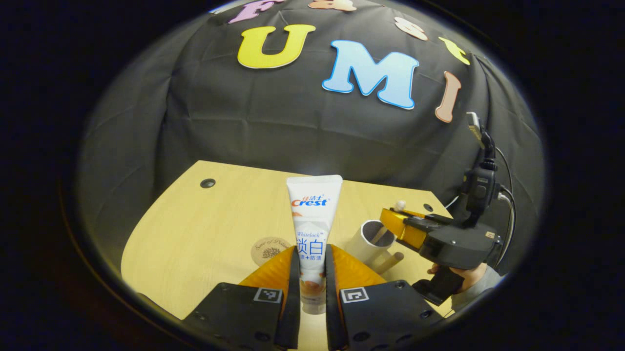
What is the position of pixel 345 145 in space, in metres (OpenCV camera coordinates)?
(0.154, -0.181, 0.693)

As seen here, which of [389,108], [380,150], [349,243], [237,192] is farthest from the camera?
[380,150]

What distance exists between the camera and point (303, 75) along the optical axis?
0.53 metres

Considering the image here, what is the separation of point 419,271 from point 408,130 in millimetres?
691

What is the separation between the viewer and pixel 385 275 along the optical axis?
0.962 feet

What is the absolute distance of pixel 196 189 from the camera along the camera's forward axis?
439mm

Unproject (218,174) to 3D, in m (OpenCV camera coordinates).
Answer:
(-0.376, -0.024, 0.542)

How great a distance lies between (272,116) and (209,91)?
39.2 cm

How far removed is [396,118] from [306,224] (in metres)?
0.74

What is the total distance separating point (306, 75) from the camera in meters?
0.53

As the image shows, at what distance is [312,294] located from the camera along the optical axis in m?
0.11

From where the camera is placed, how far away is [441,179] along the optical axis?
765 millimetres

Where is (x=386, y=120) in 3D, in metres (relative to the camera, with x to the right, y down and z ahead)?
(0.346, -0.320, 0.626)

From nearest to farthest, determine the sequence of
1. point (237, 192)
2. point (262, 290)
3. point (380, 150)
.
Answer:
point (262, 290) → point (237, 192) → point (380, 150)

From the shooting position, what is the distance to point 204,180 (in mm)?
494

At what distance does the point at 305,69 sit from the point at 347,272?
755 millimetres

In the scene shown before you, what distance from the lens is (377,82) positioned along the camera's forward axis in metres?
0.52

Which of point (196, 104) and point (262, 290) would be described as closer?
point (262, 290)

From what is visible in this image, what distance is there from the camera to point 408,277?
28.0cm

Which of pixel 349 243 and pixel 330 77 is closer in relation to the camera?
pixel 349 243

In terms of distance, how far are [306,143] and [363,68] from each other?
0.49m

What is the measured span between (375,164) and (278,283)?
764 millimetres
